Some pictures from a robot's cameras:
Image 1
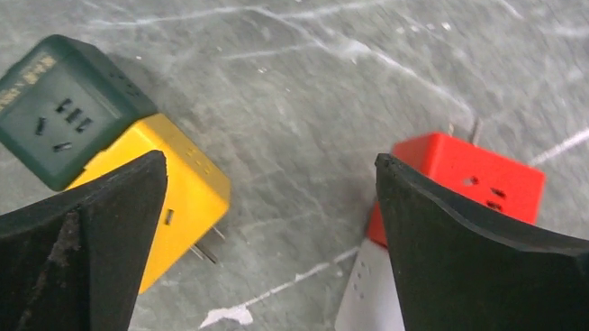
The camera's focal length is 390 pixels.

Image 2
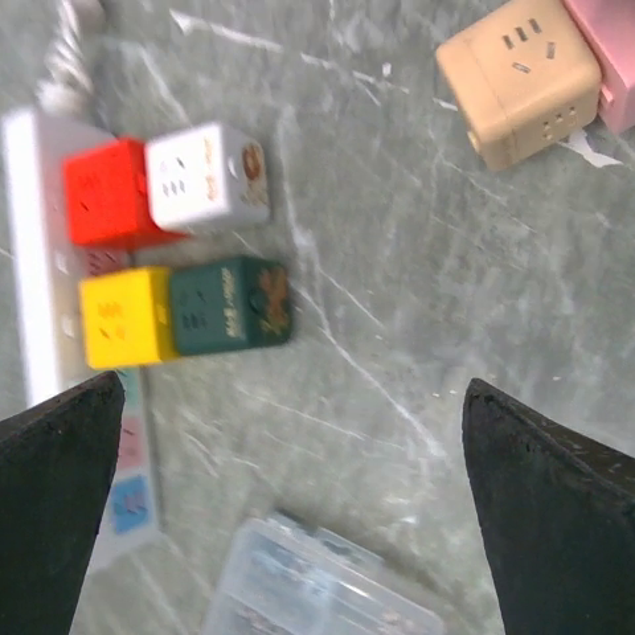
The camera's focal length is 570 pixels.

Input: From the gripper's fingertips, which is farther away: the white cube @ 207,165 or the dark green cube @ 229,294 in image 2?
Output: The white cube
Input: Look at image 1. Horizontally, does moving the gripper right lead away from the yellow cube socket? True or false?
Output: True
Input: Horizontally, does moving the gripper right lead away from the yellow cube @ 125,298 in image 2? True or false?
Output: True
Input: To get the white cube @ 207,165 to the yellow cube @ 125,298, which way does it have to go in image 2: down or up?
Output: Down
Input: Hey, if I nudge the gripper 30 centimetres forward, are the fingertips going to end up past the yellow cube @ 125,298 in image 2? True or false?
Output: True
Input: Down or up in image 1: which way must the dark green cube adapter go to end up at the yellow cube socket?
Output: Down
